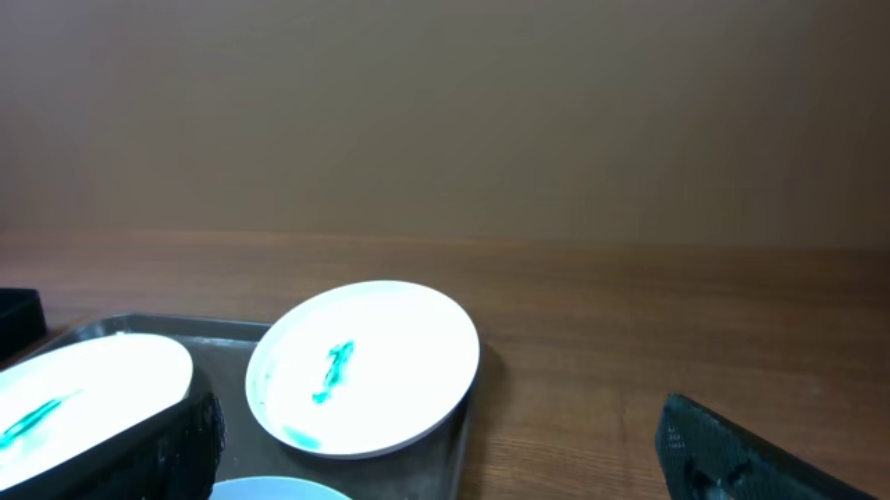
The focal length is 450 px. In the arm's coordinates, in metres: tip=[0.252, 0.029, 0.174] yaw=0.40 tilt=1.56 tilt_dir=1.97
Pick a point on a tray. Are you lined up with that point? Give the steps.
Tray: pixel (412, 474)
Going straight down, the gripper lands: below the picture
Offset right in the picture ≈ -0.026 m
Offset up in the picture ≈ 0.131 m
Picture right, in the arm's axes = (cos(yaw), sin(yaw)) = (cos(0.40), sin(0.40)) = (0.921, 0.389)
Picture up, in the arm's axes = (-sin(yaw), cos(yaw)) = (-0.389, 0.921)
Move = offset right × picture right + offset up × picture up = -0.026 × (0.921, 0.389) + 0.131 × (-0.389, 0.921) = (-0.075, 0.111) m
Target = tip + move = (0.252, 0.029) + (-0.075, 0.111) = (0.177, 0.140) m
Distance to move = √((-0.075)² + 0.111²) = 0.134 m
Lined up (within 0.02 m)? 0.134 ≥ 0.02, so no
